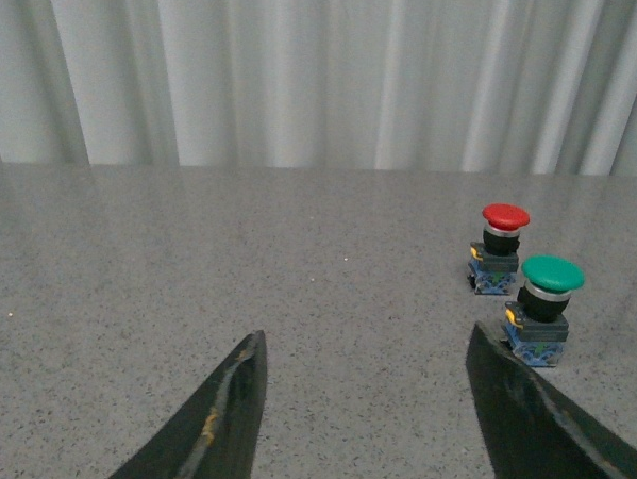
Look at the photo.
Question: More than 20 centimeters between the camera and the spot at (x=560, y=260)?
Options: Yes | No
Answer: Yes

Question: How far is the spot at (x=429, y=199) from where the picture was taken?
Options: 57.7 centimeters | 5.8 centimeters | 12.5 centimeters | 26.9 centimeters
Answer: 57.7 centimeters

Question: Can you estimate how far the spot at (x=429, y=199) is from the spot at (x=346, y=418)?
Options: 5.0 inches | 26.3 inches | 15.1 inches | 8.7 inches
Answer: 15.1 inches

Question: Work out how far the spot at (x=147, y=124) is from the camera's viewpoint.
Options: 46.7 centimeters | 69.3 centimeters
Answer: 69.3 centimeters

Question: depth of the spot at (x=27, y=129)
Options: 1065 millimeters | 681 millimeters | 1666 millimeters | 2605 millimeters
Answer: 681 millimeters

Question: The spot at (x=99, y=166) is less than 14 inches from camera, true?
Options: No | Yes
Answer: No

